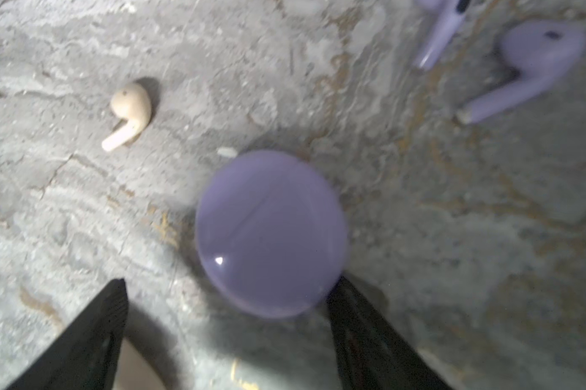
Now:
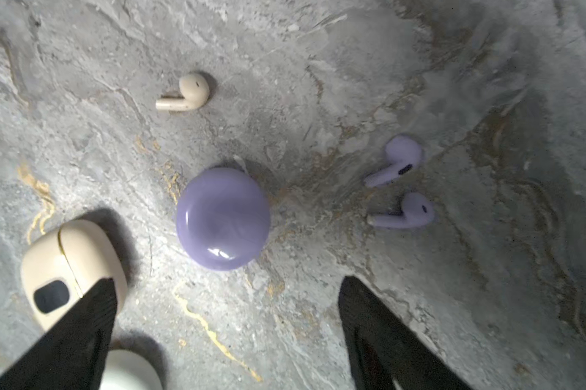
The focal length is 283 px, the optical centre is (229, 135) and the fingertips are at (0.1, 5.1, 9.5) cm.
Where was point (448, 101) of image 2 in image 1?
out of view
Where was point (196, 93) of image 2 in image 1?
[128, 102]
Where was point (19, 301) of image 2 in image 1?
out of view
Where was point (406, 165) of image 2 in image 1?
out of view
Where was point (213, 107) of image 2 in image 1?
[167, 109]
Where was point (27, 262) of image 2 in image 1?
out of view
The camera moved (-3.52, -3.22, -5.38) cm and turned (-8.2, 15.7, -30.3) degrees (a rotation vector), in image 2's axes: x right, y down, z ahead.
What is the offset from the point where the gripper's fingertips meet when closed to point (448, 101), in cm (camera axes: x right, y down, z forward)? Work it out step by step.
In image 1: out of view, so can't triangulate
Depth by eye ≈ 16.2 cm
Right of the camera ≈ 12.5 cm
Down from the camera ≈ -1.8 cm
From the fingertips = (right, down, depth) - fingertips = (12.5, -1.8, 16.2) - (0.1, 5.1, 9.5) = (12.4, -6.9, 6.7) cm
Would the fingertips close on that exact spot? no
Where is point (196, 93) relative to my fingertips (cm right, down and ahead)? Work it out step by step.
In image 1: (128, 102)
Lens distortion: small
Corrected for the turn = (128, 102) rotated by (8.2, -15.7, 30.3) degrees = (76, -25)
Shift in x = 76 - 196 = -120 px
Pixels from centre = 76 - 229 = -153 px
Depth = (focal length · move right - pixels from centre · move ahead) / shift = (283 · (-3.52) - (-153) · (-5.38)) / (-120) = (-996.16 - 823.14) / (-120) = -1819.3 / (-120) = 15.2 cm
Right of the camera ≈ -1.8 cm
Down from the camera ≈ -2.1 cm
From the fingertips = (right, down, depth) - fingertips = (-1.8, -2.1, 15.2) - (0.1, 5.1, 9.5) = (-1.9, -7.2, 5.7) cm
Would the fingertips close on that exact spot? no
